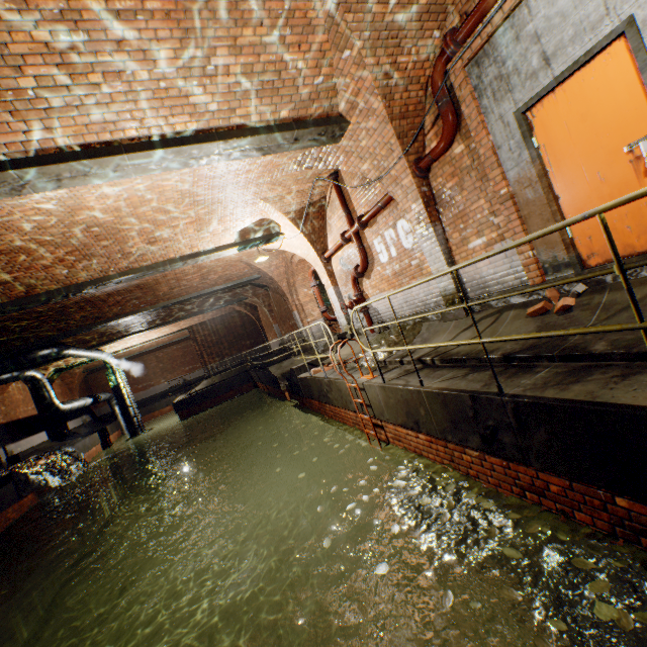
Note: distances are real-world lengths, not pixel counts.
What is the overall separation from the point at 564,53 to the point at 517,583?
6147mm

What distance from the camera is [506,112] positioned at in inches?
167

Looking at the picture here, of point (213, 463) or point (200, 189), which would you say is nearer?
point (200, 189)

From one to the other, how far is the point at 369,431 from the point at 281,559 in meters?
7.11

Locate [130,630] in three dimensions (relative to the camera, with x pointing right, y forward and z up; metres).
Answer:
(-5.72, 9.60, -9.11)

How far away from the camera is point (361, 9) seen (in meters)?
3.97

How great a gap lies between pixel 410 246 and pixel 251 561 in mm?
11255

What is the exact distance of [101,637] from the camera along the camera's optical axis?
9.57 metres

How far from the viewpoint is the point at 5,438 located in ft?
49.9

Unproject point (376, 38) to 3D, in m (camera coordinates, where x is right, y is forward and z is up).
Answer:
(0.71, 4.35, 3.83)

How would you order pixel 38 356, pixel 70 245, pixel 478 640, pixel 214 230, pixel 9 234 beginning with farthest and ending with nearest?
pixel 38 356
pixel 214 230
pixel 70 245
pixel 9 234
pixel 478 640

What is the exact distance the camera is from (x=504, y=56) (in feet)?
13.3

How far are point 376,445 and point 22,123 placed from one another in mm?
6992

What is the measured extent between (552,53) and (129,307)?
13.7 metres

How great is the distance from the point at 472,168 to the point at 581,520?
469 cm

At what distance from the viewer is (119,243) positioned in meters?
7.53

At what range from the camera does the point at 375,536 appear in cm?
817

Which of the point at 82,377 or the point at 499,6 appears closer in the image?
the point at 499,6

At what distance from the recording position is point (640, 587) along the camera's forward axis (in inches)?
101

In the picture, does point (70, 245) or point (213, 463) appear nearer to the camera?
point (70, 245)

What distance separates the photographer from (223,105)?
4.43 m

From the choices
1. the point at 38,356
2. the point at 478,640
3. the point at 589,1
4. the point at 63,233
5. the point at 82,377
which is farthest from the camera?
the point at 82,377

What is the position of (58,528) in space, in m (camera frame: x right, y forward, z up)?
(-10.84, 13.22, -8.36)
